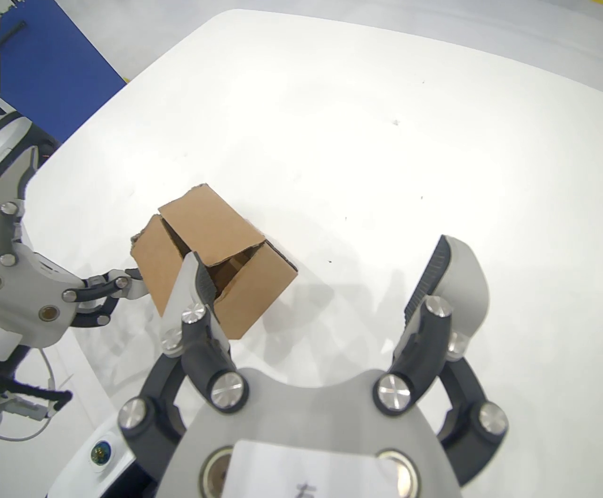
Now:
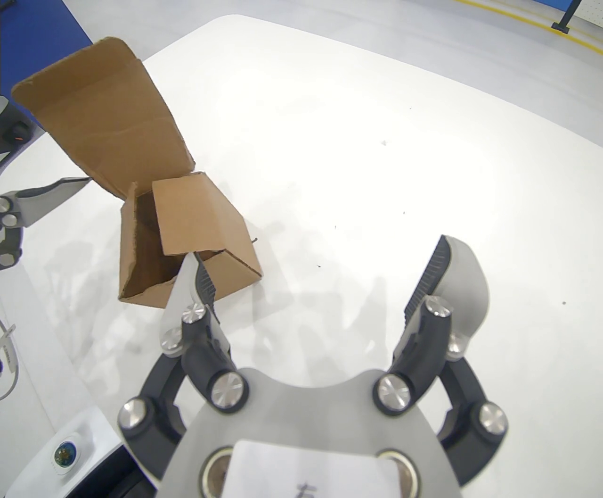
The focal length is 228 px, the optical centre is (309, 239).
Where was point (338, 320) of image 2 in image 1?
[352, 318]
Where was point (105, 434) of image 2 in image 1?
hidden
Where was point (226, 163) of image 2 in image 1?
[232, 162]
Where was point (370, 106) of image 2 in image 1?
[379, 87]
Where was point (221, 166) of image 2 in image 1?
[227, 165]
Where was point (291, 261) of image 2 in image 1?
[301, 258]
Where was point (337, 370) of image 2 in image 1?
[353, 370]
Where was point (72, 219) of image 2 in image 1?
[91, 228]
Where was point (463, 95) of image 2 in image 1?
[481, 65]
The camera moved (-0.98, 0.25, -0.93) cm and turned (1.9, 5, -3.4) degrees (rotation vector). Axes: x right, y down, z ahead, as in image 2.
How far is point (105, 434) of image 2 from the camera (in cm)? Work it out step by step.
Match in image 1: hidden, so can't triangulate
Estimated depth ≈ 40.7 cm
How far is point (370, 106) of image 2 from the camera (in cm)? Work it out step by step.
Match in image 1: (379, 87)
Lens distortion: small
Without the rotation = (379, 87) rotated by (-1.9, -5, 3.4) degrees = (365, 105)
Shift in x = 365 - 370 = -5 px, too small to triangulate
Estimated depth ≈ 32.8 cm
